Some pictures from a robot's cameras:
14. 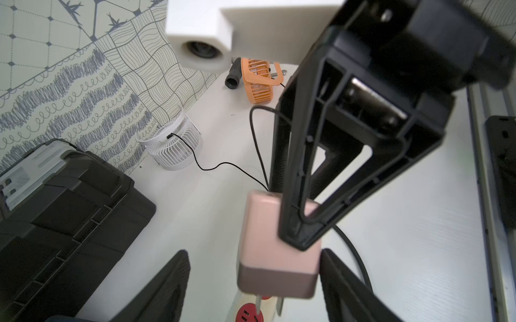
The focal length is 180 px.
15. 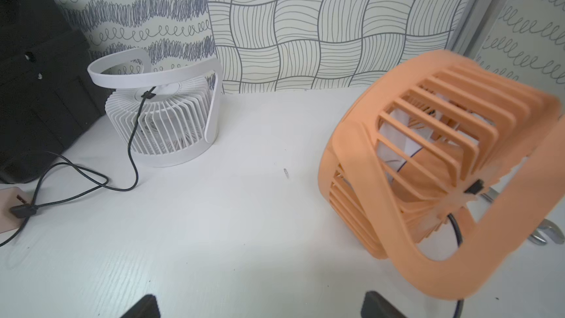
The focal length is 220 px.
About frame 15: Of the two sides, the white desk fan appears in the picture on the left.
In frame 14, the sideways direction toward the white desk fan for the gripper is left.
